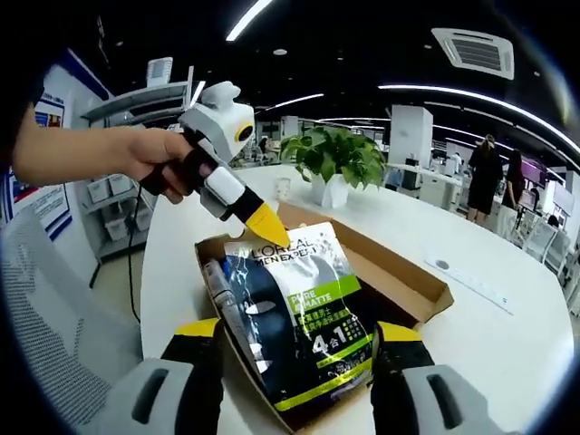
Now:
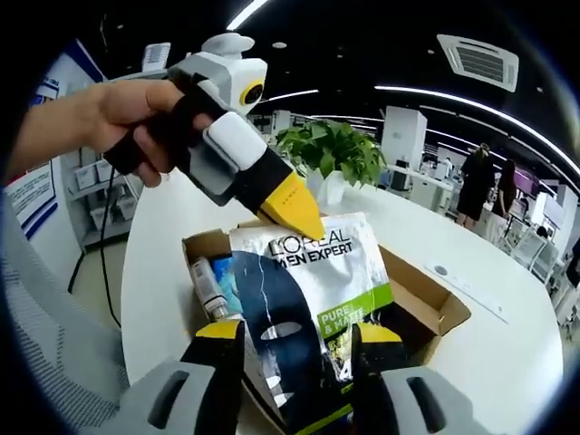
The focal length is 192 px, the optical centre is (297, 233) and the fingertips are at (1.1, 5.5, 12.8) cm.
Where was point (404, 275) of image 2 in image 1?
[396, 267]
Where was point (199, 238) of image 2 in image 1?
[210, 242]
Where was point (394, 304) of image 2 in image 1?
[377, 292]
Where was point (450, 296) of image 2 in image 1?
[446, 288]
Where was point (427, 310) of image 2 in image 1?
[417, 299]
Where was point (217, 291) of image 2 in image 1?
[225, 286]
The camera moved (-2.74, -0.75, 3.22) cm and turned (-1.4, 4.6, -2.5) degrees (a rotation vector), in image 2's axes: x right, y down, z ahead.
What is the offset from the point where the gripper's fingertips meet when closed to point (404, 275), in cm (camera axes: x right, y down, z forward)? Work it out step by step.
Same point in image 1: (396, 267)
Lens distortion: too large to triangulate
Depth by eye ≈ 29.2 cm
Right of the camera ≈ 18.8 cm
Down from the camera ≈ 7.3 cm
Offset = (right, down, depth) − fingertips = (18.8, 7.3, 29.2) − (1.1, 5.5, 12.8) = (17.7, 1.8, 16.4) cm
Would the fingertips close on that exact spot? no
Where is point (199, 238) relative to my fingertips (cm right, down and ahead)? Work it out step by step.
Same point in image 1: (210, 242)
Lens distortion: small
With the camera's turn undone = (210, 242) rotated by (1.4, -4.6, 2.5) degrees = (191, 233)
Parallax in x = 191 − 199 = -8 px, too small to triangulate
Depth by eye ≈ 24.8 cm
Right of the camera ≈ -13.8 cm
Down from the camera ≈ 0.8 cm
Offset = (right, down, depth) − fingertips = (-13.8, 0.8, 24.8) − (1.1, 5.5, 12.8) = (-14.9, -4.7, 12.0) cm
Would the fingertips close on that exact spot? no
